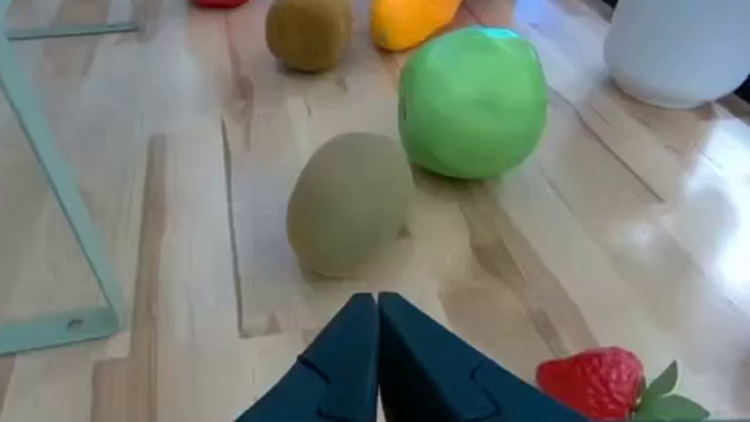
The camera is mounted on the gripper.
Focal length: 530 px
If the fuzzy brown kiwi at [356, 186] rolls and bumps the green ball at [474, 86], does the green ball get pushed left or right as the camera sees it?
Right
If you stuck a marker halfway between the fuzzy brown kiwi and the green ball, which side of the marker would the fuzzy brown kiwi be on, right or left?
Left
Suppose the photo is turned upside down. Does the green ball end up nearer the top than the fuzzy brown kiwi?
No
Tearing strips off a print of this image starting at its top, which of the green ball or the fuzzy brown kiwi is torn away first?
The green ball
